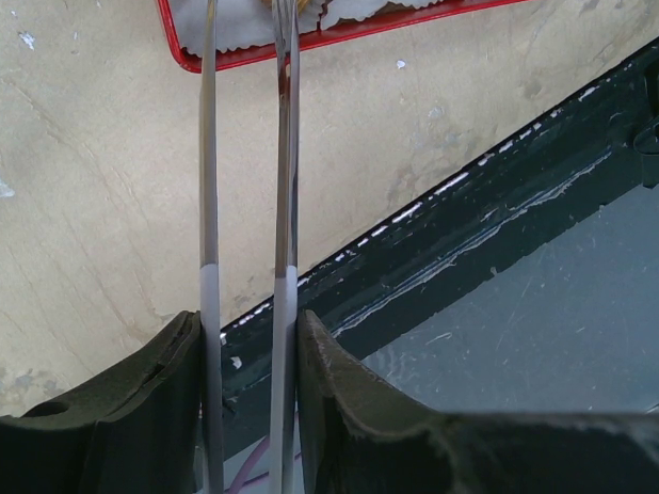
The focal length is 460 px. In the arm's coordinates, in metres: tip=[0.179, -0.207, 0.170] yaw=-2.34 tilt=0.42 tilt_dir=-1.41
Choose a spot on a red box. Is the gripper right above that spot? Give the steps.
Red box: pixel (454, 5)
Where the gripper would land: (194, 161)
Gap right in the picture ≈ 0.144 m
Gap up in the picture ≈ 0.087 m
Picture right, in the arm's axes = (cos(yaw), sin(yaw)) = (cos(-2.34), sin(-2.34)) = (-0.696, -0.718)
Picture up, in the arm's axes = (-sin(yaw), cos(yaw)) = (0.718, -0.696)
Move = gap right × picture right + gap up × picture up = 0.144 × (-0.696, -0.718) + 0.087 × (0.718, -0.696) = (-0.038, -0.164) m
Goal = tip + move = (0.179, -0.207) + (-0.038, -0.164) = (0.141, -0.371) m
Distance to move = √((-0.038)² + (-0.164)²) = 0.168 m
Lined up (within 0.02 m)? 0.168 ≥ 0.02, so no
